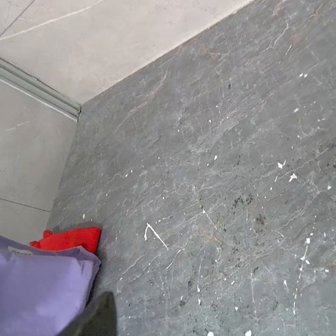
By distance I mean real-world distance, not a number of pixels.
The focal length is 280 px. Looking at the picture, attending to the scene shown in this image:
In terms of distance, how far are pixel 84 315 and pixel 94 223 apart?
1.701ft

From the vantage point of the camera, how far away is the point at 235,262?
1.104 ft

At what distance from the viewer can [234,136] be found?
0.407 m

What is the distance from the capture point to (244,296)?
12.39 inches

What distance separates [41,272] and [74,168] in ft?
1.018

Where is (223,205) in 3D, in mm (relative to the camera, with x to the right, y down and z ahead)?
(78, 47, 378)

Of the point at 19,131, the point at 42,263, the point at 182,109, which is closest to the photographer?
the point at 42,263

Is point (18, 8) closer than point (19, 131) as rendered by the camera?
Yes

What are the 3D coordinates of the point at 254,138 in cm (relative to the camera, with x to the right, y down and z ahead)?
(12.2, -4.0, 37.7)

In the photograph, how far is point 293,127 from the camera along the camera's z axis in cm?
33.6

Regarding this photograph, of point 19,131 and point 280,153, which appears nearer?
point 280,153

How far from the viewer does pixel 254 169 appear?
0.360 metres

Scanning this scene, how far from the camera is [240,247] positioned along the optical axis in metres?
0.339

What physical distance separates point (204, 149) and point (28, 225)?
21.45 inches

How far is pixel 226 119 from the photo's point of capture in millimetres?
430

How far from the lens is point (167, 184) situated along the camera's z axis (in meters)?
0.479

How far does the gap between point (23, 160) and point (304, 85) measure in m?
0.718
